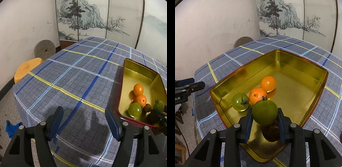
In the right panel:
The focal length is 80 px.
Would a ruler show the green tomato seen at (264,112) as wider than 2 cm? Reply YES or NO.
YES.
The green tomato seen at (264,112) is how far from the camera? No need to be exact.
The distance between the lens and the green tomato seen at (264,112) is 10 cm.
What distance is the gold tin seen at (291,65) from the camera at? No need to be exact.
The gold tin seen at (291,65) is at a depth of 24 cm.
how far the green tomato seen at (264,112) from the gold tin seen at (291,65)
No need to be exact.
Straight-line distance, the green tomato seen at (264,112) to the gold tin seen at (291,65): 20 cm.
